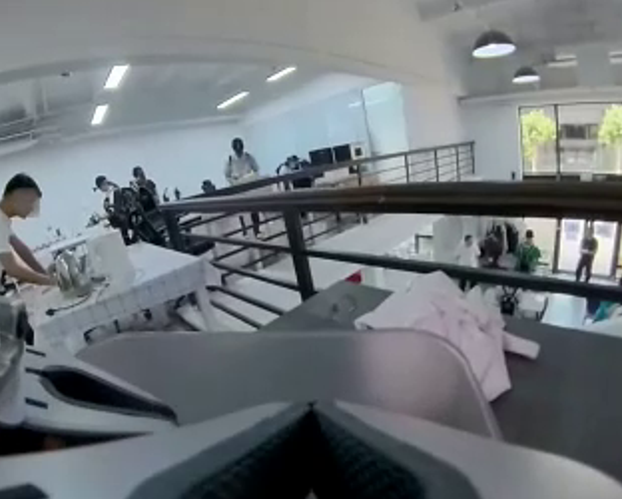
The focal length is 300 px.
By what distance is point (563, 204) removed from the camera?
51.2 centimetres

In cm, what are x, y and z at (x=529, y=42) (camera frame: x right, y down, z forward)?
(424.9, -404.6, 440.5)

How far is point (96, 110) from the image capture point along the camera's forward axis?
4.479 m

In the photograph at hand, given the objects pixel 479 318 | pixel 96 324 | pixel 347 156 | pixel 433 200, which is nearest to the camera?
pixel 479 318

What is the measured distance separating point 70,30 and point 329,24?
8.974ft

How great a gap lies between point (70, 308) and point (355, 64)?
388.5 centimetres

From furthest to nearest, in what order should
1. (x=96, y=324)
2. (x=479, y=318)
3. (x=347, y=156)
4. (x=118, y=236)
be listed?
(x=347, y=156) > (x=118, y=236) > (x=96, y=324) > (x=479, y=318)

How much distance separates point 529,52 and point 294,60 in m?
5.163

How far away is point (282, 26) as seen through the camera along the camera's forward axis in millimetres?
2675

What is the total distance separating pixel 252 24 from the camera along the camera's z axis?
2.457 metres

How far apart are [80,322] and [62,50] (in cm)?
187.2

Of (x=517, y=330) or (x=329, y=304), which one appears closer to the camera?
(x=517, y=330)

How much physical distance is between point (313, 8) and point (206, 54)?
1.585 metres

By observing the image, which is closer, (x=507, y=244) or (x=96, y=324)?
(x=96, y=324)

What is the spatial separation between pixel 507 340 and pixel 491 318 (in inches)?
1.97

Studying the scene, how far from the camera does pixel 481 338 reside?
0.451 metres

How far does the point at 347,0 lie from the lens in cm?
322.7

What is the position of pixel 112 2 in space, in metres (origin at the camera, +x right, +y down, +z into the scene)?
(-1.486, -1.837, 1.634)

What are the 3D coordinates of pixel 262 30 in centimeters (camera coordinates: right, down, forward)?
(-48.0, -212.3, 253.5)

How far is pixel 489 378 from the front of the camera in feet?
1.353

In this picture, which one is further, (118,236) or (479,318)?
(118,236)

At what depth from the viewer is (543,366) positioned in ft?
1.386

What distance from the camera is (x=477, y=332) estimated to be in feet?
1.506
